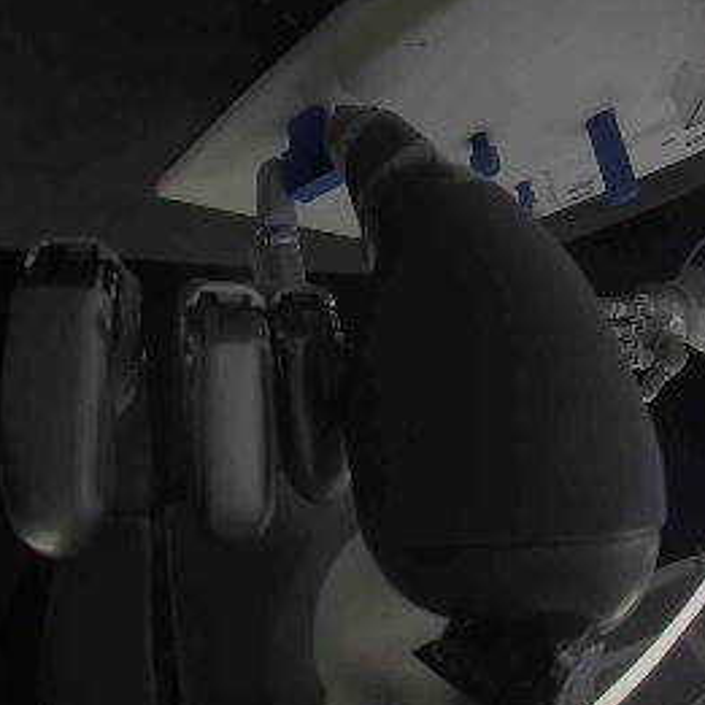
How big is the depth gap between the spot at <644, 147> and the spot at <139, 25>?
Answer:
About 13.6 cm.
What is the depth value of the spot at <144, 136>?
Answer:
Its depth is about 12.4 cm.
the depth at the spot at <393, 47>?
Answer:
It's about 8.4 cm away.
